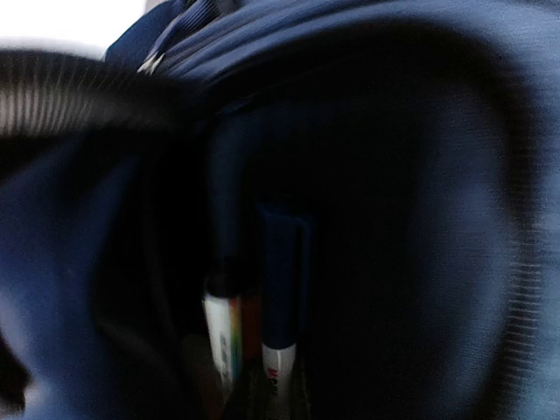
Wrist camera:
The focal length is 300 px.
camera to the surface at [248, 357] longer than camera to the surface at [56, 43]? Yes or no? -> no
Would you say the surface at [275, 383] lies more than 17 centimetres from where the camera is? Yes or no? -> no
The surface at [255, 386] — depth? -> It's 7.3 centimetres away.
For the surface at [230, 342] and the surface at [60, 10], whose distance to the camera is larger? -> The surface at [60, 10], by depth.
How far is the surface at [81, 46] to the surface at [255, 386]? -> Estimated: 47.7 centimetres.
